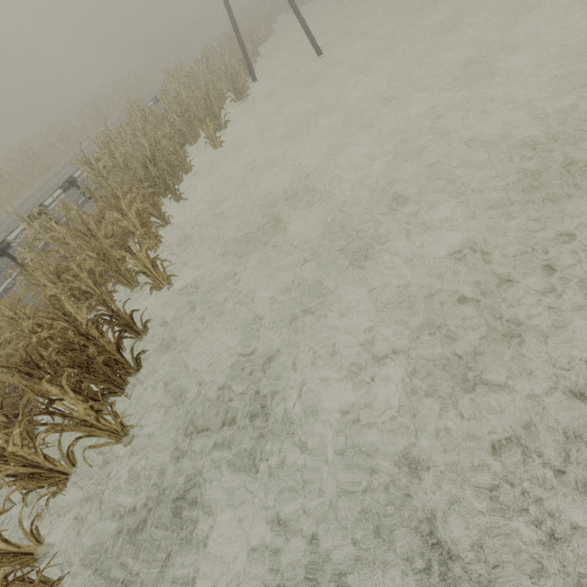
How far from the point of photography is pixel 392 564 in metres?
2.74

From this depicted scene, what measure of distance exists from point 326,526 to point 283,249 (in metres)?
4.74

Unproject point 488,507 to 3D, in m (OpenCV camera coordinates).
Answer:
(1.84, 2.02, 2.77)

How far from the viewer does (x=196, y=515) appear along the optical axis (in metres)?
3.56

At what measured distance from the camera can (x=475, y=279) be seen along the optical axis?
4.37 metres

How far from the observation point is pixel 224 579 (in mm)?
3076

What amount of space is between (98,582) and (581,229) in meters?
7.86

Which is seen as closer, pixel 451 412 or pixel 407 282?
pixel 451 412

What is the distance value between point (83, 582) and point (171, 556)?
1.20m

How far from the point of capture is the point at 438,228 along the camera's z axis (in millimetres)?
5262

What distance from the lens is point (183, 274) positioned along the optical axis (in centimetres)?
700

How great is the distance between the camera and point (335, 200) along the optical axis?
6922mm

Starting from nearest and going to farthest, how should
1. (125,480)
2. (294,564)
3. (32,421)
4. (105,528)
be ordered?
(294,564)
(105,528)
(125,480)
(32,421)

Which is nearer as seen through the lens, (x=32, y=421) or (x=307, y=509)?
(x=307, y=509)

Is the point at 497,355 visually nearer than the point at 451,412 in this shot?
No

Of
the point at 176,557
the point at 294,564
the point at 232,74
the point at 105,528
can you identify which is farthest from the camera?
the point at 232,74

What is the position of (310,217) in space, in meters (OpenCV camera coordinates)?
(0.39, -1.75, 6.80)

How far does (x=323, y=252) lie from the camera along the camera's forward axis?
5871 millimetres

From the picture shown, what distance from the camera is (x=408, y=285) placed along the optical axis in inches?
185

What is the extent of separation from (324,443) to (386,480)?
785mm

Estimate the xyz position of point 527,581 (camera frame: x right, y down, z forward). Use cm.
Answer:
(193, 238, 242)

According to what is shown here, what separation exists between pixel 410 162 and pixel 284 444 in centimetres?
655

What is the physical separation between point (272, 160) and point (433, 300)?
7.35m
